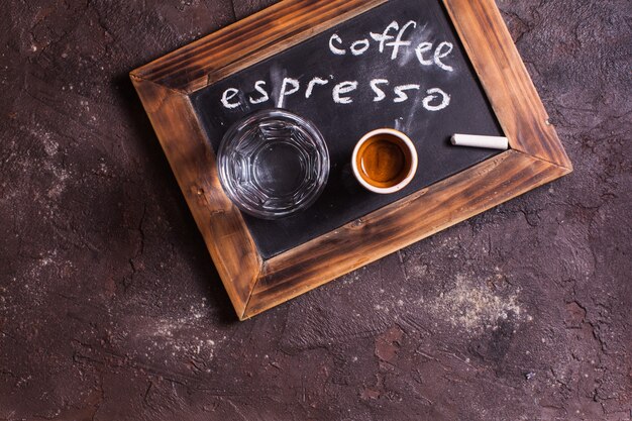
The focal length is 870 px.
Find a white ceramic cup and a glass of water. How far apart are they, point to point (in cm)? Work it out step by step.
White ceramic cup: at (410, 171), depth ≈ 67.6 cm
Glass of water: at (273, 164), depth ≈ 70.6 cm
Difference in the image plane ≈ 10.9 cm
Depth difference = 70.6 − 67.6 = 3.0 cm
Distance = √(difference in the image plane² + depth difference²) = √(10.9² + 3.0²) = 11.3 cm
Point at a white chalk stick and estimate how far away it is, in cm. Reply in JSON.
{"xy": [481, 141], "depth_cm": 69.3}
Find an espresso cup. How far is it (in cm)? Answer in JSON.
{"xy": [385, 161], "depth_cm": 68.8}
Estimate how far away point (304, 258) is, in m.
0.708
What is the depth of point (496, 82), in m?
0.701
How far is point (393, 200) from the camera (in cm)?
70.0
